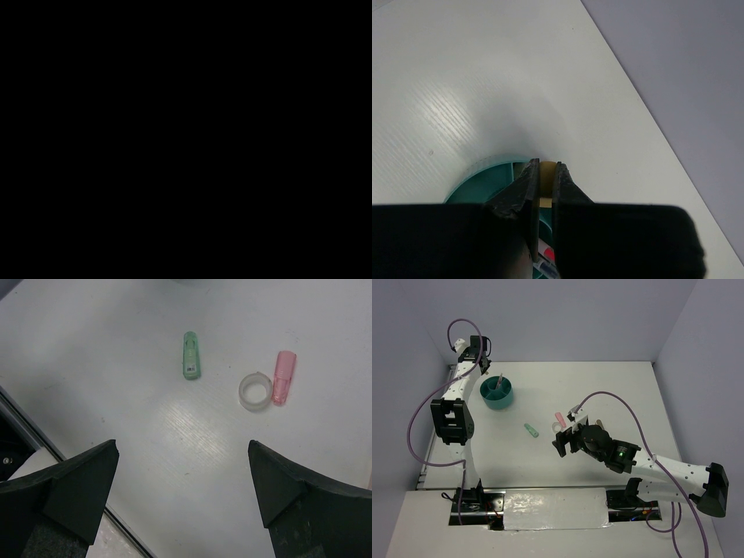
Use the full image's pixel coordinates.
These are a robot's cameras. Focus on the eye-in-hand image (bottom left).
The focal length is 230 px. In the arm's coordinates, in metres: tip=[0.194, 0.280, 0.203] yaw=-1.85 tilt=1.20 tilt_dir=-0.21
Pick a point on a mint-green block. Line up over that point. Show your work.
Mint-green block: pixel (191, 356)
Spot straight below the gripper: (210, 471)
Gap right in the image ≈ -0.026 m
Gap up in the image ≈ 0.180 m
Image right, in the arm's axes = (cos(yaw), sin(yaw)) = (cos(-1.85), sin(-1.85)) = (-0.276, -0.961)
Image up, in the arm's axes = (-sin(yaw), cos(yaw)) = (0.961, -0.276)
Move = gap right · image right + gap up · image up = -0.026 · (-0.276, -0.961) + 0.180 · (0.961, -0.276) = (0.180, -0.025) m
New position = tip + move = (0.194, 0.280) + (0.180, -0.025) = (0.374, 0.255) m
Distance to move = √(0.180² + (-0.025)²) = 0.182 m
Lined up already (within 0.02 m)? 0.182 ≥ 0.02, so no
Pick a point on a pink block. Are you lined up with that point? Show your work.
Pink block: pixel (283, 376)
Spot straight below the gripper: (210, 471)
Gap right in the image ≈ 0.112 m
Gap up in the image ≈ 0.135 m
Image right, in the arm's axes = (cos(yaw), sin(yaw)) = (cos(-1.85), sin(-1.85)) = (-0.276, -0.961)
Image up, in the arm's axes = (-sin(yaw), cos(yaw)) = (0.961, -0.276)
Move = gap right · image right + gap up · image up = 0.112 · (-0.276, -0.961) + 0.135 · (0.961, -0.276) = (0.099, -0.145) m
New position = tip + move = (0.194, 0.280) + (0.099, -0.145) = (0.293, 0.135) m
Distance to move = √(0.099² + (-0.145)²) = 0.176 m
Lined up (within 0.02 m)? 0.176 ≥ 0.02, so no
